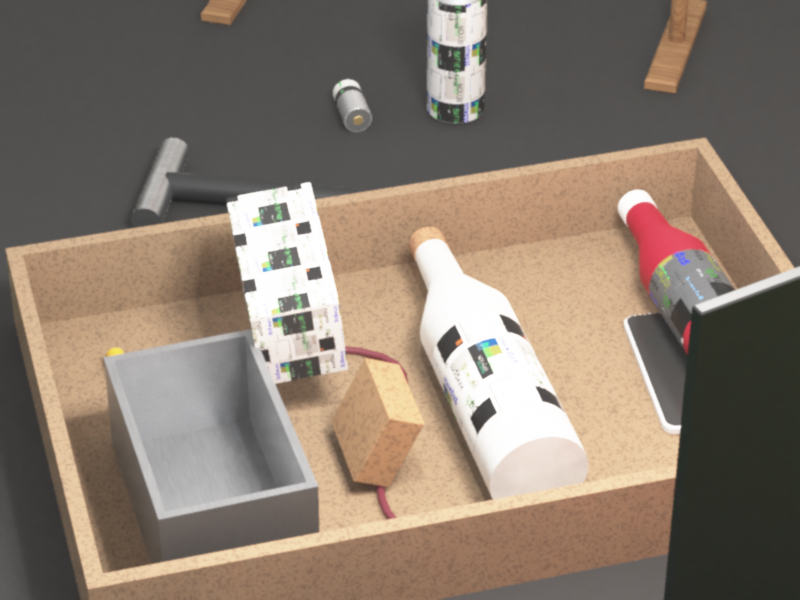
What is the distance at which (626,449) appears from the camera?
1.803 meters

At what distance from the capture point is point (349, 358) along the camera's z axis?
189.0 centimetres

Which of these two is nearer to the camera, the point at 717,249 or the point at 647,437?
the point at 647,437

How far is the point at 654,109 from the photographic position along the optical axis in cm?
218.5

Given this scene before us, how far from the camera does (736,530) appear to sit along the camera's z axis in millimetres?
1266

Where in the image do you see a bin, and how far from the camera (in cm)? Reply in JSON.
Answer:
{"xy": [207, 448], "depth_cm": 179.9}

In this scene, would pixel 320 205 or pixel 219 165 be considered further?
pixel 219 165

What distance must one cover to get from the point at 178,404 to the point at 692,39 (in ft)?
2.392

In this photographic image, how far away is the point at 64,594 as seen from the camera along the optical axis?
1.683 meters

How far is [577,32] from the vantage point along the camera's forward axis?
229.4 cm

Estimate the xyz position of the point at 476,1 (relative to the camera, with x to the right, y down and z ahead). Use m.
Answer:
(0.068, -0.265, 2.086)

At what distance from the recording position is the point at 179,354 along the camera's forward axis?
1.767m

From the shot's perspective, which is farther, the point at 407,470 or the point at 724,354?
the point at 407,470

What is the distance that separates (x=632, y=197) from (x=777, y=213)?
150 mm

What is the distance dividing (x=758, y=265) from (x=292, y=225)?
1.275ft

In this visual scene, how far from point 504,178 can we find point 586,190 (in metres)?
0.078

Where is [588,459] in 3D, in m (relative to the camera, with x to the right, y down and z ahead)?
(0.144, 0.122, 1.794)

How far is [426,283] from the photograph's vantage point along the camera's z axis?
6.252ft
